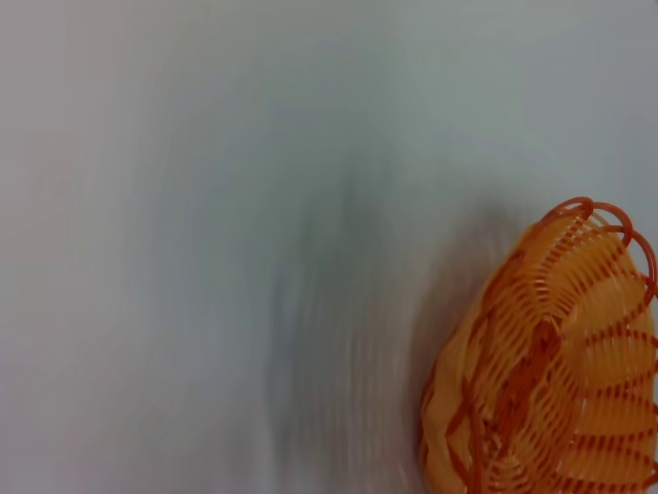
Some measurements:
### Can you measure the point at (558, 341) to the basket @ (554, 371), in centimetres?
1.5

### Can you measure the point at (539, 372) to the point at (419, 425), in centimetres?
6.5

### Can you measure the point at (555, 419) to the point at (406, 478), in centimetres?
8.2

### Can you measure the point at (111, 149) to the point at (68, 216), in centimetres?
2.5

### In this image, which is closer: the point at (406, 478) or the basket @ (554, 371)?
point at (406, 478)

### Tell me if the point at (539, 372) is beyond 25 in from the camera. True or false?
false

